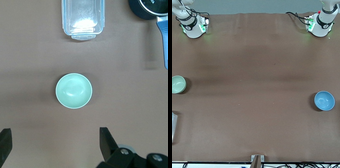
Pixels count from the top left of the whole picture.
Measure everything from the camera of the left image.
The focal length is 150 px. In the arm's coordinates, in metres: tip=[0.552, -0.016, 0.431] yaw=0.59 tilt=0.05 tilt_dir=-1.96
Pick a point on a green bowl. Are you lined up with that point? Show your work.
Green bowl: pixel (73, 91)
Where the gripper would land: (66, 76)
Gap right in the picture ≈ 0.027 m
Gap up in the picture ≈ -0.065 m
Picture right, in the arm's axes = (cos(yaw), sin(yaw)) = (cos(0.59), sin(0.59)) = (0.831, 0.556)
Picture up, in the arm's axes = (-sin(yaw), cos(yaw)) = (-0.556, 0.831)
Move = gap right * picture right + gap up * picture up = 0.027 * (0.831, 0.556) + (-0.065) * (-0.556, 0.831) = (0.059, -0.039) m
Goal = tip + move = (0.552, -0.016) + (0.059, -0.039) = (0.611, -0.055) m
Length of the move = sqrt(0.059^2 + (-0.039)^2) = 0.071 m
Lined up (within 0.02 m)? 0.071 >= 0.02, so no
